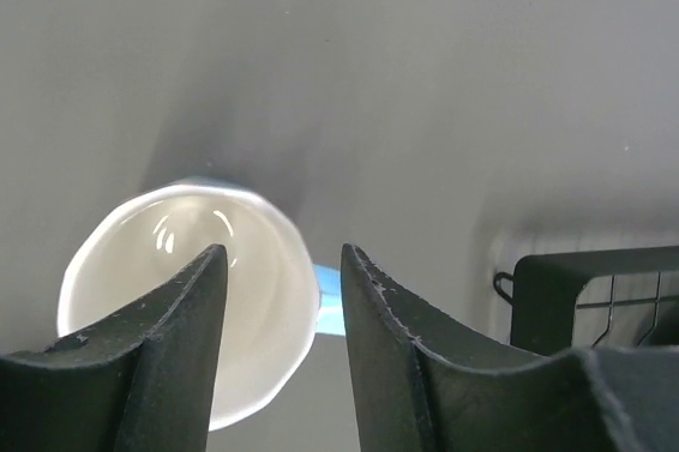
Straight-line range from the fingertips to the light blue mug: 2.2cm.
